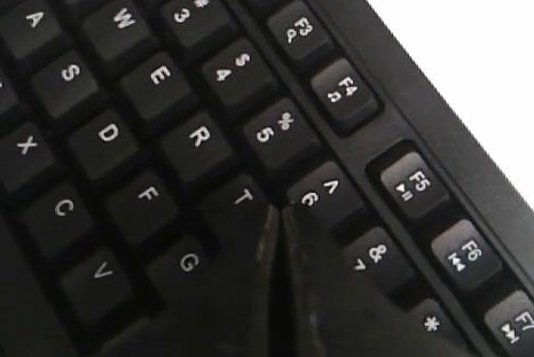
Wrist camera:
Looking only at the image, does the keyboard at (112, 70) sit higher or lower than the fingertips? Higher.
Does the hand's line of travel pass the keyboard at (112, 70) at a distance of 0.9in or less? No.
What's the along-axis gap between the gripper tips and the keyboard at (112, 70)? 1.6in.
